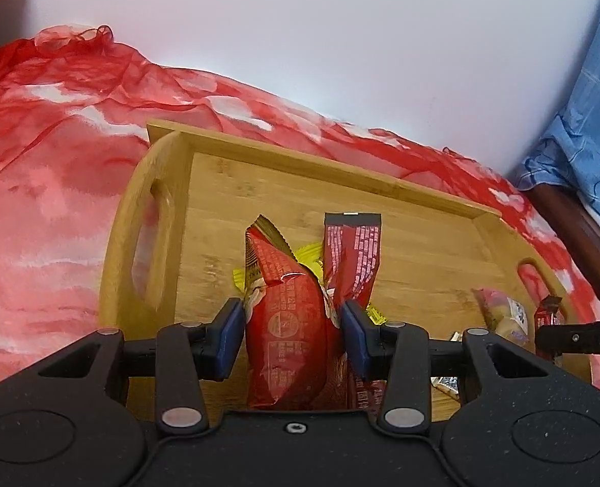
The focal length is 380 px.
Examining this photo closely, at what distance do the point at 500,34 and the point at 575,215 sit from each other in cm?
35.2

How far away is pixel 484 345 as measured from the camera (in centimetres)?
8.8

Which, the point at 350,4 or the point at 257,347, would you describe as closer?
the point at 257,347

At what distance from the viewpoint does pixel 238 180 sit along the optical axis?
0.284m

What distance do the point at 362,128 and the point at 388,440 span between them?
0.518 metres

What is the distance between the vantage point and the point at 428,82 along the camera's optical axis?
55.6 cm

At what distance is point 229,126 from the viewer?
0.344 metres

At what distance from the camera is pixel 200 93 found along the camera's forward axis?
0.372 meters

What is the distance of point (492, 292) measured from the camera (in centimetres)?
27.3

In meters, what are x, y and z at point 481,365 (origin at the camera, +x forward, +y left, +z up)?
(0.078, -0.042, -0.029)

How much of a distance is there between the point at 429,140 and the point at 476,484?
0.663m

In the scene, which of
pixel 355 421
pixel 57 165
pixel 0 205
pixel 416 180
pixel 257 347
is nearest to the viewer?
pixel 355 421

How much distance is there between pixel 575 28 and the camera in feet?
1.586

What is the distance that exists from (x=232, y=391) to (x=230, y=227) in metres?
0.114

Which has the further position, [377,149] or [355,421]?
[377,149]

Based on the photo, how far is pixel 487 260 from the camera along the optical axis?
34.3 cm

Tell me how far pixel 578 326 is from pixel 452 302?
105mm

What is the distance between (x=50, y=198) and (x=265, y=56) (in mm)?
396

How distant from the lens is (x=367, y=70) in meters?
0.533

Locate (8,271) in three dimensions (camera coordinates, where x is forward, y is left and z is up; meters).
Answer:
(0.165, 0.161, -0.019)

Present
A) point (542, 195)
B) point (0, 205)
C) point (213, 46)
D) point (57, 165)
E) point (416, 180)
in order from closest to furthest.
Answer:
point (0, 205)
point (57, 165)
point (416, 180)
point (213, 46)
point (542, 195)

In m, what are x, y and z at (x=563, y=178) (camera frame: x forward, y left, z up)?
(0.611, -0.521, 0.118)

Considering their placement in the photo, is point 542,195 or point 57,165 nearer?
point 57,165
